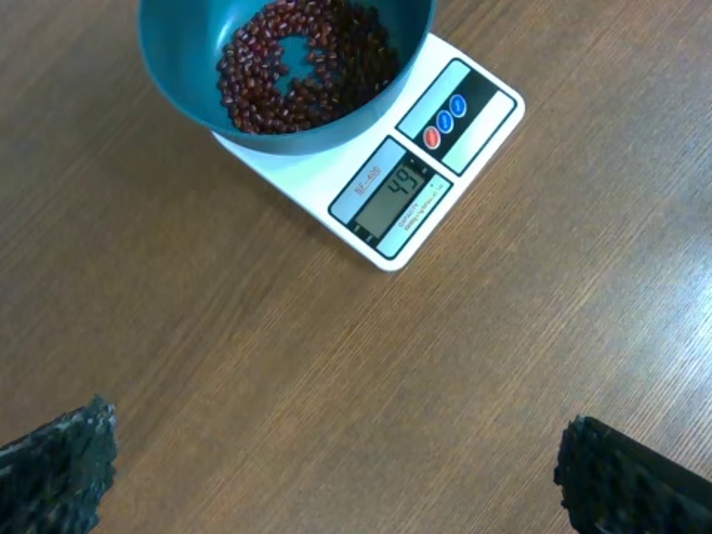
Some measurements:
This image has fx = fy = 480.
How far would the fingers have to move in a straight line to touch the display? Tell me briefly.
About 9.7 in straight-line.
